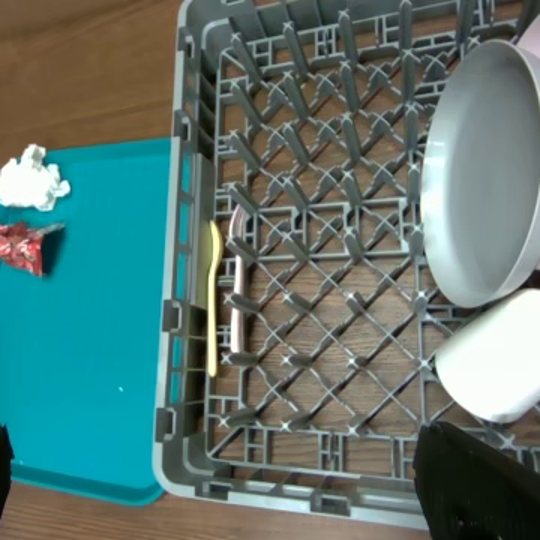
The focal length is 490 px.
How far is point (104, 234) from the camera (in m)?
0.603
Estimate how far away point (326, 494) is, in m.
0.384
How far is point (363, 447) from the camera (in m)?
0.442
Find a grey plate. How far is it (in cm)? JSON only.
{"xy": [497, 147], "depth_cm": 35.0}
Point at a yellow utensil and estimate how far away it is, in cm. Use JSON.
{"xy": [213, 227], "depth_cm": 50.8}
